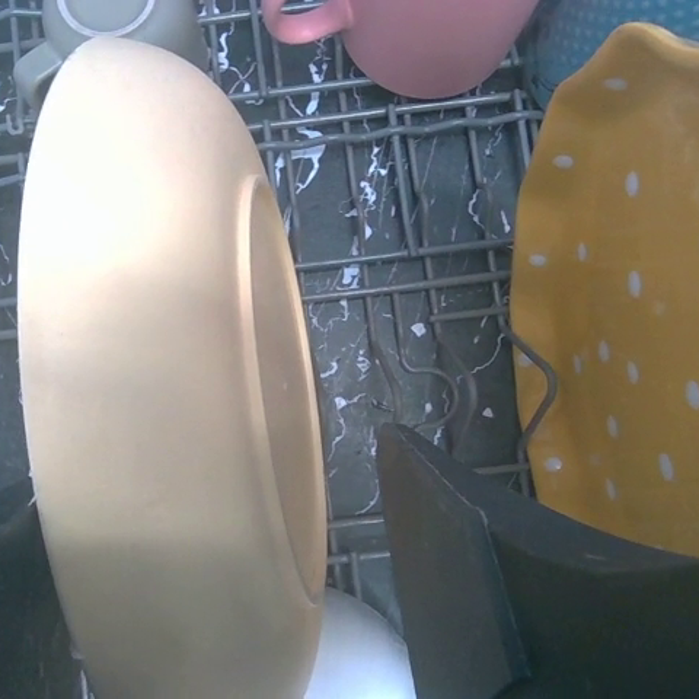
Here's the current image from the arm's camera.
In camera coordinates, the plate at pixel column 695, row 291 has a depth of 160 mm.
The straight-line distance between the gripper tips and the dish rack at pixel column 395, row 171 is 193 mm.
Measured at the fingertips, my distance to the tan dish at pixel column 172, row 428 is 58 mm.
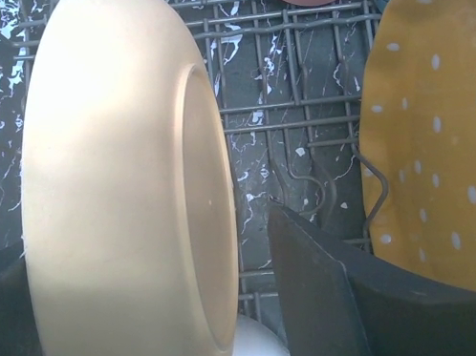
In camera coordinates, the tan dish at pixel column 129, row 202 has a depth of 87 mm.
The straight-line distance between the gripper tips and the plate at pixel column 475, row 131 is 124 mm.
Measured at the fingertips, my distance to the dish rack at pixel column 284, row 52 is 202 mm.
